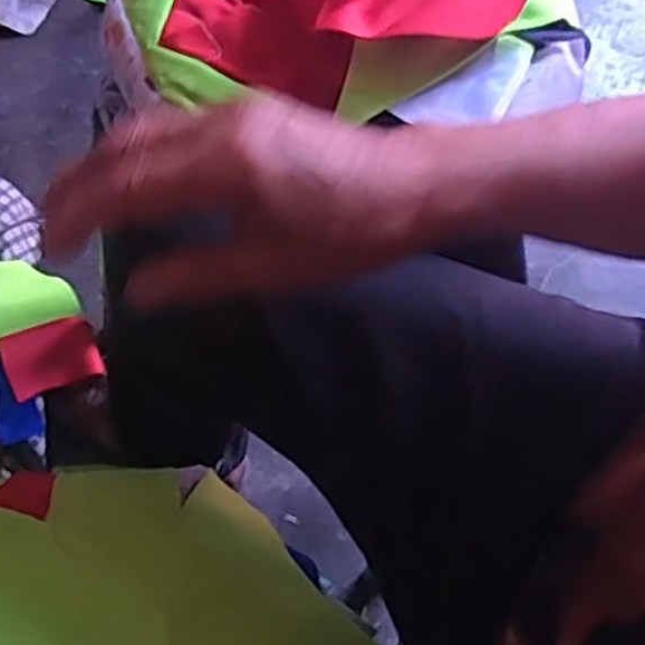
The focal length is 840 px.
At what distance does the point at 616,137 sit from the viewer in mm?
351

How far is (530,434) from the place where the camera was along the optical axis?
422 millimetres

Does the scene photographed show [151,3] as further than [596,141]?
Yes

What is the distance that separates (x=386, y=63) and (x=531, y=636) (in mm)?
293

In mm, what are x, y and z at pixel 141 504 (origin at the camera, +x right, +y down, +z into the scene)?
(-118, 118, 533)

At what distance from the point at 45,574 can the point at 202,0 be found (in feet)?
1.192

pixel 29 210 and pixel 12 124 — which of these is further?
pixel 12 124

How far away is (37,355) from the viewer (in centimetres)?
78.9

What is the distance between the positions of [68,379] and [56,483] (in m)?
0.272

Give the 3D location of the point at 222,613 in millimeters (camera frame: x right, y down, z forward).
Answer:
(-61, 178, 501)

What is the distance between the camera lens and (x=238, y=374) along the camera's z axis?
430 millimetres

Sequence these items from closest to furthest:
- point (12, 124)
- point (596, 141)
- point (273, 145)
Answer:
1. point (273, 145)
2. point (596, 141)
3. point (12, 124)

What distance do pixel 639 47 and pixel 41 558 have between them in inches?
40.65

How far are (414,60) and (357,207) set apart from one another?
18.3 centimetres

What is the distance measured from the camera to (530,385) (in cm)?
43.3

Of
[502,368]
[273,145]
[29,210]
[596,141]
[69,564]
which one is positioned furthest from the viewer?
[29,210]

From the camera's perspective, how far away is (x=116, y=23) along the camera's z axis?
537 millimetres

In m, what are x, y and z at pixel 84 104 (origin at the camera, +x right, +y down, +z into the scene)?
(-0.292, -0.265, 1.029)

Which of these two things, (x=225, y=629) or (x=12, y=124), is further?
(x=12, y=124)

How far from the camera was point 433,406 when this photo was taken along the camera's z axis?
0.430 meters

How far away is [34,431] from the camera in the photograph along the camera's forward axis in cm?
78.6

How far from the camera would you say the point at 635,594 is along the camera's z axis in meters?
0.344

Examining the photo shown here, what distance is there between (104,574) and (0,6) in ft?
2.689
